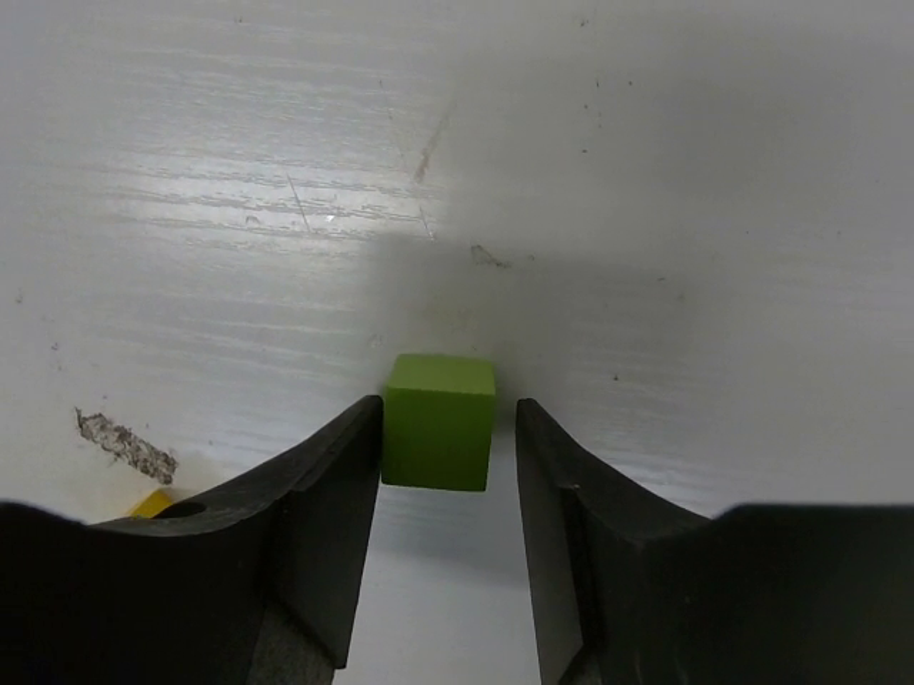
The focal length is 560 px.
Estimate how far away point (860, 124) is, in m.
0.131
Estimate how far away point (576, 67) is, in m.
0.129
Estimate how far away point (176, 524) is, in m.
0.064
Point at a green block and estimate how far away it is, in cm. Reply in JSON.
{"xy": [439, 398], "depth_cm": 12.8}
